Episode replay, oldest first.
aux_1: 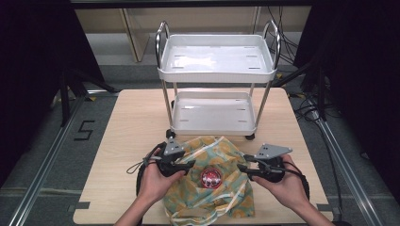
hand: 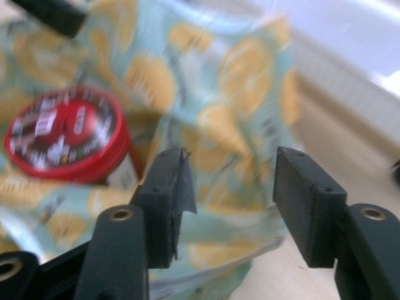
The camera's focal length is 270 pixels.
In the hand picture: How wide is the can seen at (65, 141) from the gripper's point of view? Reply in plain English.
The can seen at (65, 141) measures 6.6 cm across.
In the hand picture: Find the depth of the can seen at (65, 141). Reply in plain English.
The can seen at (65, 141) lies at roughly 14.5 cm from the camera.
